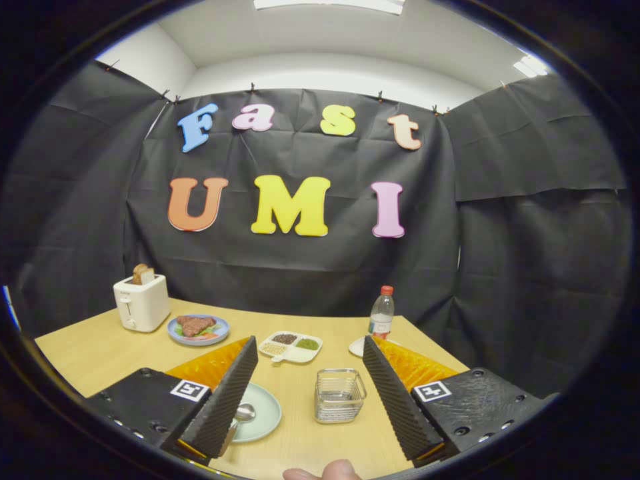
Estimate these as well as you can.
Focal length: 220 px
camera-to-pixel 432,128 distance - 104.1 cm
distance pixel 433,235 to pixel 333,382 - 95.0 cm
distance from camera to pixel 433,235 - 99.4 cm
